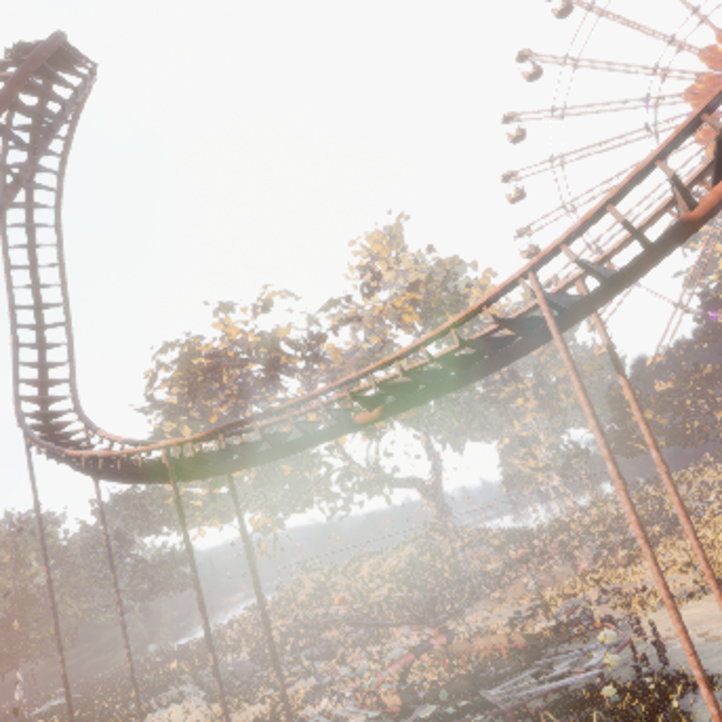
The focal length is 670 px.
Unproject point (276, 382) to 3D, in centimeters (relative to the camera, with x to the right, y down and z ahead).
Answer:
(-643, 153, 4908)

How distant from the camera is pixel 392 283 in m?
72.2

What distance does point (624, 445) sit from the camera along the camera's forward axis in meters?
82.4

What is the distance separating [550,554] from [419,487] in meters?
36.6

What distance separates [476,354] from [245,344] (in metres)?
38.5

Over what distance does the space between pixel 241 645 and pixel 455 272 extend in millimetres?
38662

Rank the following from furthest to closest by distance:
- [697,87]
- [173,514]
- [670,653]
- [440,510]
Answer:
[173,514]
[440,510]
[697,87]
[670,653]

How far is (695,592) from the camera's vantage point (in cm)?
3070

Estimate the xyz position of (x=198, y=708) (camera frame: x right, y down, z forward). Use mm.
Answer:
(-8000, 16784, 32249)

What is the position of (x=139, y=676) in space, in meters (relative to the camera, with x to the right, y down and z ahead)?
(-17.21, 24.24, 50.75)

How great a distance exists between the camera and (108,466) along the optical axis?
1969 cm

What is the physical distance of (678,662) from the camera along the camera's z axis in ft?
71.6

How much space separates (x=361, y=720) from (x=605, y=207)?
1719 cm

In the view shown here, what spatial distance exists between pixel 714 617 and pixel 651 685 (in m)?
8.74

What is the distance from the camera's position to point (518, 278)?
12.6 meters

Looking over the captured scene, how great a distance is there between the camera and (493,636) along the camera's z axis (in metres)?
27.3

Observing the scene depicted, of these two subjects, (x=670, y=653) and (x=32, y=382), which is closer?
(x=670, y=653)

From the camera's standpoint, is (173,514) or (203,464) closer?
(203,464)

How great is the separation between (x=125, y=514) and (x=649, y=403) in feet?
200

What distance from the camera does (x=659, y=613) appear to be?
92.7 ft

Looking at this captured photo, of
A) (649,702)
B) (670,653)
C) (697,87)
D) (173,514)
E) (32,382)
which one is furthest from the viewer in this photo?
(173,514)

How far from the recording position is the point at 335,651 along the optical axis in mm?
42024

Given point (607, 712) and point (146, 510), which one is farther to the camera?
point (146, 510)
